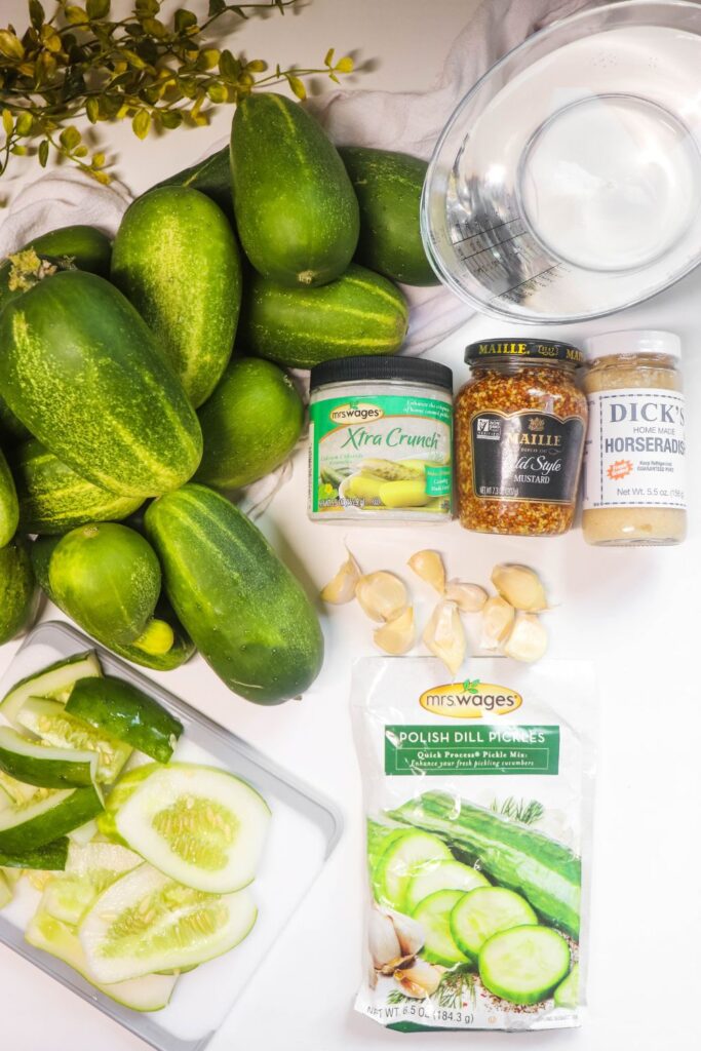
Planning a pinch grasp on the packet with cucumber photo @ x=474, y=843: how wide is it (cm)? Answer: about 12.5 cm
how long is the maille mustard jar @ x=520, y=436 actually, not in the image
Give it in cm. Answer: about 10.1 cm
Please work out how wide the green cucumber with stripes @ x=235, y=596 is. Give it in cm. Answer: about 5.9 cm
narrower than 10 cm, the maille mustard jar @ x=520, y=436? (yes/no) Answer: yes
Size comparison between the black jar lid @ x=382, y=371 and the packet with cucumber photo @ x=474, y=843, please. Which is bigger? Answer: the packet with cucumber photo
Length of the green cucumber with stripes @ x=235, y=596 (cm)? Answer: about 12.1 cm
